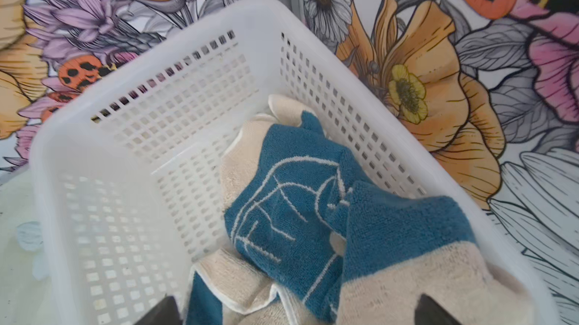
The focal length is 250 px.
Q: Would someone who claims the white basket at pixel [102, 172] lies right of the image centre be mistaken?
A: yes
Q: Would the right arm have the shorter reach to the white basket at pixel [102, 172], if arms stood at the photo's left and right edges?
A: no
